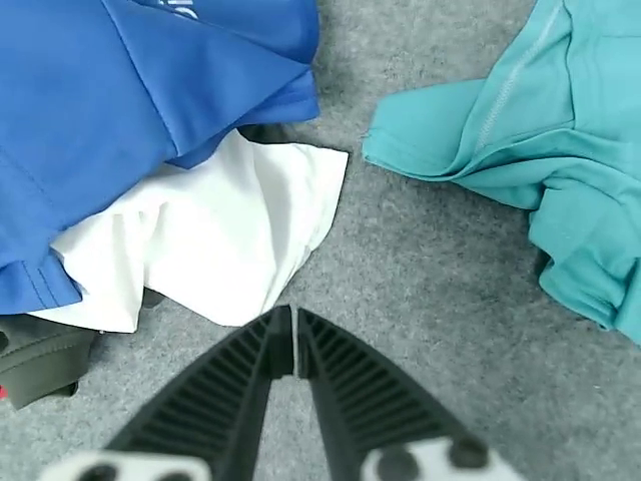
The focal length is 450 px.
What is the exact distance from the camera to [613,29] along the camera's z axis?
29.6cm

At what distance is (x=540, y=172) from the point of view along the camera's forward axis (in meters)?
0.27

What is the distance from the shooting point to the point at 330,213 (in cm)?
28.1

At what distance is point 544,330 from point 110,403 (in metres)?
0.28

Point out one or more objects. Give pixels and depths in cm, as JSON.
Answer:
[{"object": "blue shirt", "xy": [121, 100], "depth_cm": 17.1}, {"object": "teal shirt", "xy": [561, 150], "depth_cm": 27.3}, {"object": "white shirt", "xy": [221, 242], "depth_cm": 22.2}, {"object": "dark cloth", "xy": [40, 346], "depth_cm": 22.5}]

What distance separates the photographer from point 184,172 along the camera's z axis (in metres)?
0.21

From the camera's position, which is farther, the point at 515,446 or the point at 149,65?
the point at 515,446

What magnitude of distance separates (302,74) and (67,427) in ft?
0.85

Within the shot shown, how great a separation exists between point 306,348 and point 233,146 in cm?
14.9

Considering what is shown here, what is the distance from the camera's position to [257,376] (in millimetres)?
104

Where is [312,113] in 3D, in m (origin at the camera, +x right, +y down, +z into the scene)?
(-0.003, -0.063, 0.224)

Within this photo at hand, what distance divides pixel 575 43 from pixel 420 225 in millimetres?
158

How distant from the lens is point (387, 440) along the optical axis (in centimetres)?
8.2

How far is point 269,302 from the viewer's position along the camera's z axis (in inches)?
10.26

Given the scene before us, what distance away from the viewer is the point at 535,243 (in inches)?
10.44

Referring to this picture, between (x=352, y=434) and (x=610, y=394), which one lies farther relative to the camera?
(x=610, y=394)

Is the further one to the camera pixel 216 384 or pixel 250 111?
pixel 250 111

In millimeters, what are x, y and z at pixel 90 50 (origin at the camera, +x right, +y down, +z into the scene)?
(-82, -69, 164)
